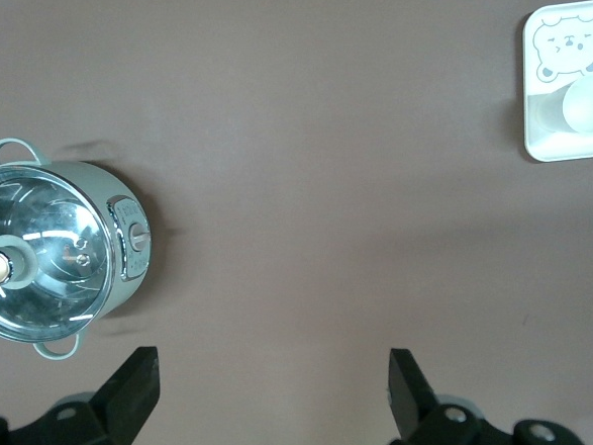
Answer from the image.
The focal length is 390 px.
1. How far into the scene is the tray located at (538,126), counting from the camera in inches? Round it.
23 inches
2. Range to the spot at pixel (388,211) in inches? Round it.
24 inches
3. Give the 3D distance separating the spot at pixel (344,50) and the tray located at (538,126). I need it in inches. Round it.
12 inches
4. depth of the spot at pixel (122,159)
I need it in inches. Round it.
25 inches
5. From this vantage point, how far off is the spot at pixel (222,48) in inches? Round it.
23 inches
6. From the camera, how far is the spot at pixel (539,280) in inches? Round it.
25 inches
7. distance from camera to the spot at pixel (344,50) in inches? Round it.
23 inches
